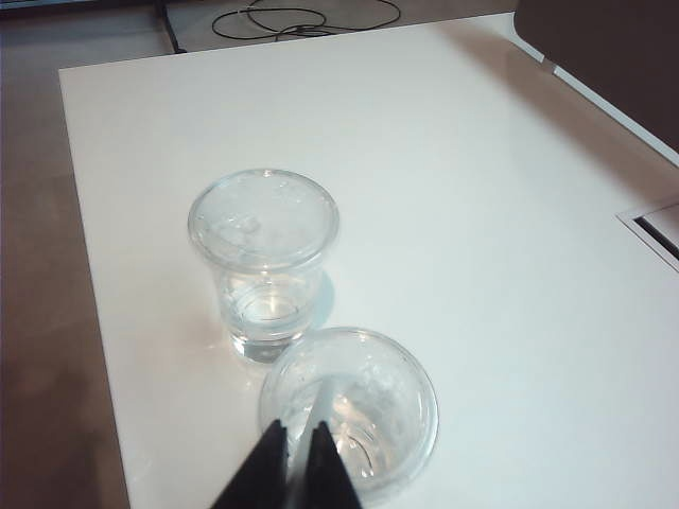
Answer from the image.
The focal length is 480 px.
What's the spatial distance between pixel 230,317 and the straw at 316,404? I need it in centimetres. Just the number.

11.7

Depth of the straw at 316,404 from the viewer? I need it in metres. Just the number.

0.261

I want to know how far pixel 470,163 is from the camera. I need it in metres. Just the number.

0.607

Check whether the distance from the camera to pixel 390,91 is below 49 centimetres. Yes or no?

No

